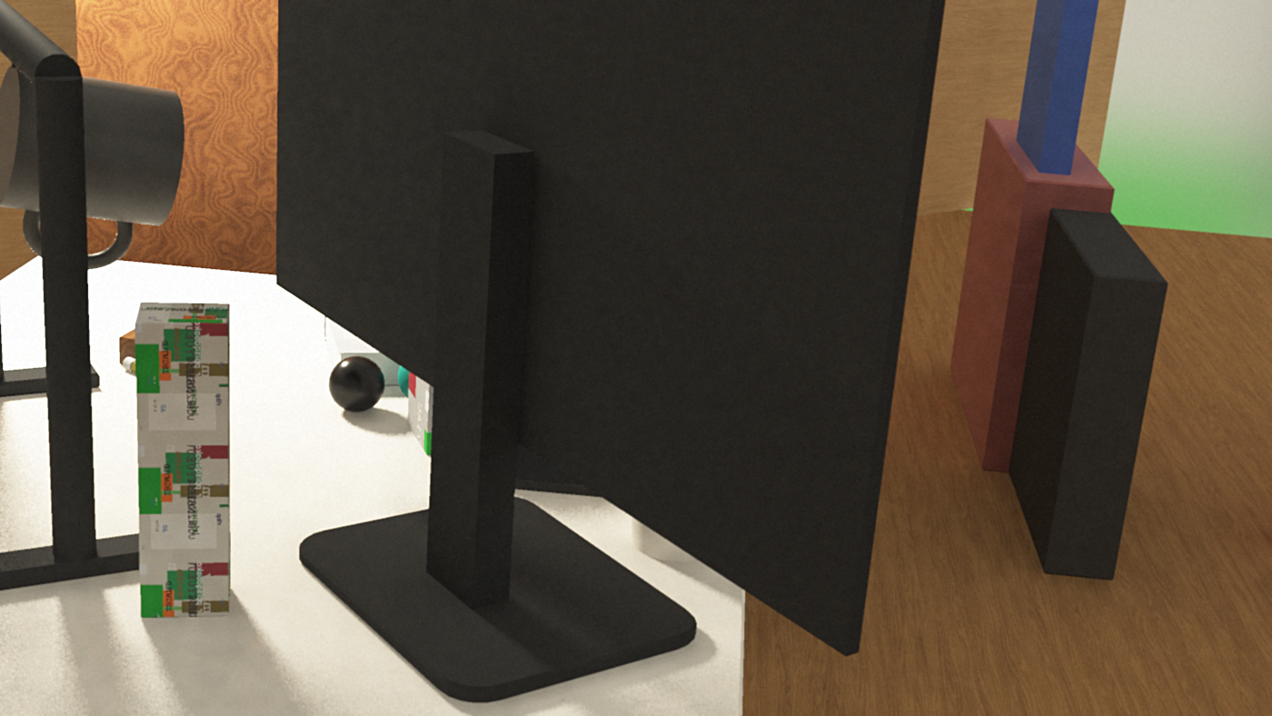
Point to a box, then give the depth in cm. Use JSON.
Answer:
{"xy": [183, 458], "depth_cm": 94.8}

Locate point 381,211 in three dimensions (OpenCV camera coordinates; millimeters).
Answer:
(-161, -93, 1079)

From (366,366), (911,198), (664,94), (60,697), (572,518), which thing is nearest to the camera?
(911,198)

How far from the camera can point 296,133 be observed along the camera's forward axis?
116.6 cm

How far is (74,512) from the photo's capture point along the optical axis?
1.001 metres

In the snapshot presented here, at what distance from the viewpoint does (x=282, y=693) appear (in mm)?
910

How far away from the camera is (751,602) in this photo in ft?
9.457

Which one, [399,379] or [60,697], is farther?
[399,379]

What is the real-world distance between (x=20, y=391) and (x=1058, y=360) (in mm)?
2214

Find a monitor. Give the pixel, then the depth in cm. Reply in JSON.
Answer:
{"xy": [610, 300], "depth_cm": 88.3}

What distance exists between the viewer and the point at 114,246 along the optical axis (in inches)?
43.62

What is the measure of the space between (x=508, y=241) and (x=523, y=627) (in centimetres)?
22.4

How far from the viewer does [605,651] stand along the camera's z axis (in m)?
0.959

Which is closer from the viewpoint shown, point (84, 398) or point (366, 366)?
point (84, 398)

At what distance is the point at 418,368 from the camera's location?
41.98 inches

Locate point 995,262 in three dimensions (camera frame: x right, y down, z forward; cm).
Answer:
(75.9, -20.2, 360.7)

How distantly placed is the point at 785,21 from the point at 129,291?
0.956 metres

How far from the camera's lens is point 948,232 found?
5.427 metres

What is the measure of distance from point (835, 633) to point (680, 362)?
156mm
